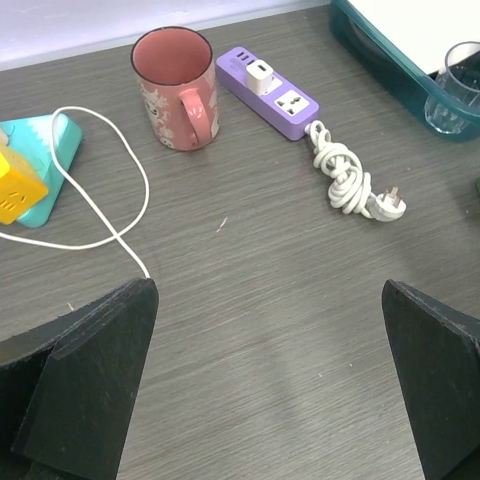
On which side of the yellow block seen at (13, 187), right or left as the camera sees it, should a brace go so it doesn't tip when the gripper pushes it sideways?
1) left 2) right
1
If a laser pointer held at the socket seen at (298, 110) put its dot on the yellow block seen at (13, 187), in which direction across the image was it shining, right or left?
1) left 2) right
1
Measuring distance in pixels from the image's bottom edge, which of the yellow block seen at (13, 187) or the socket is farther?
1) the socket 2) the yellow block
1
